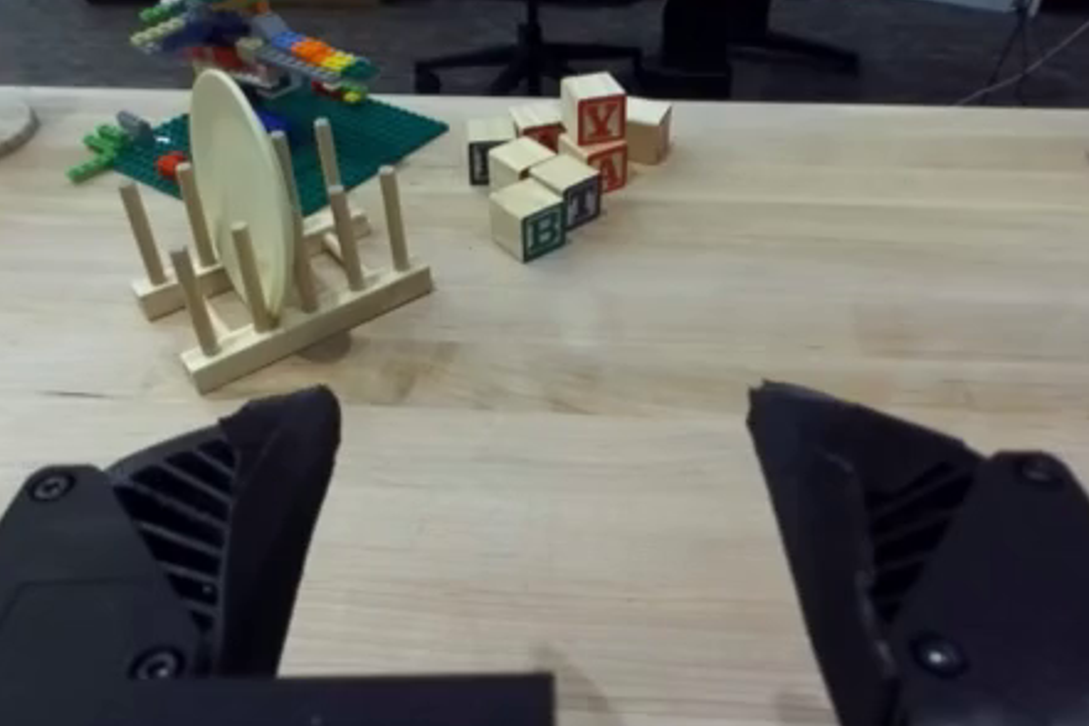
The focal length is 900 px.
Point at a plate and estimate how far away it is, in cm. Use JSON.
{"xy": [240, 179], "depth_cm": 40.6}
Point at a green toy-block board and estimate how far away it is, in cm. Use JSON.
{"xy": [376, 129], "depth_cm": 60.1}
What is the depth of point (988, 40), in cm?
291.2
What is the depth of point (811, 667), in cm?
30.8
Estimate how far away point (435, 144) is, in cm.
59.3
